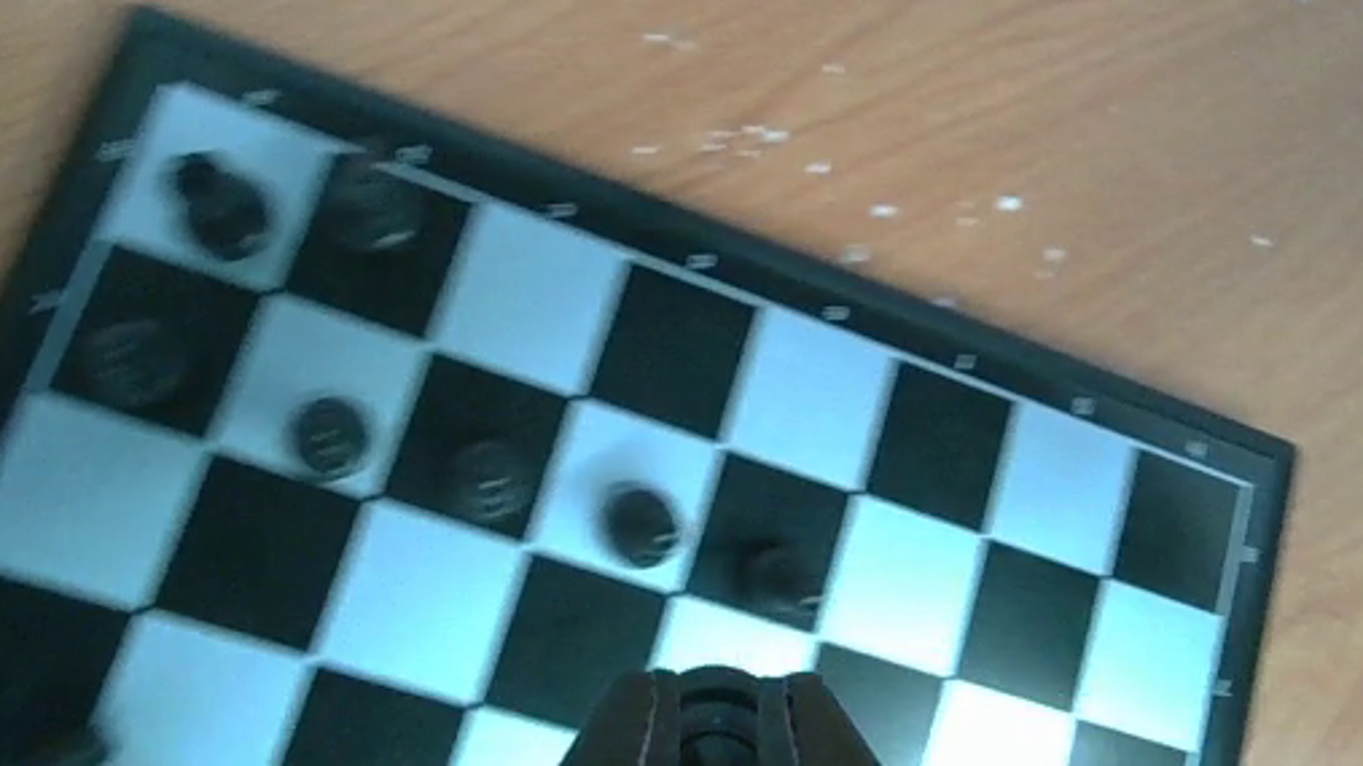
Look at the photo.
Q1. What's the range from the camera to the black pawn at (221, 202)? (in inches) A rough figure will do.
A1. Approx. 8 in.

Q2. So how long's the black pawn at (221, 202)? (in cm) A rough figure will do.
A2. Approx. 2 cm.

